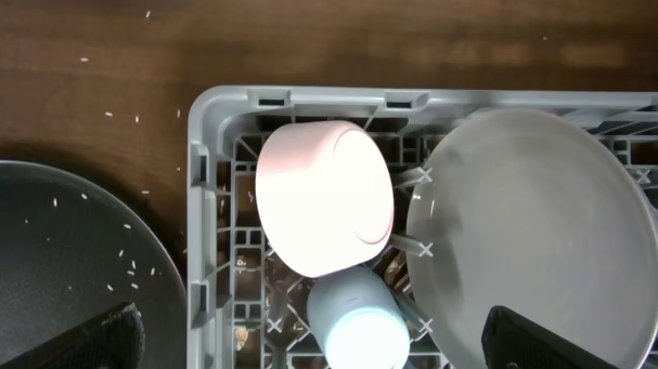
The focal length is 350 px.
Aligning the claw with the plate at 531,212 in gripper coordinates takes 0.136 metres right and 0.028 metres down.
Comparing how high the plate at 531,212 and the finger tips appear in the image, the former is higher.
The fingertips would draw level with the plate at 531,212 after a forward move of 0.119 metres.
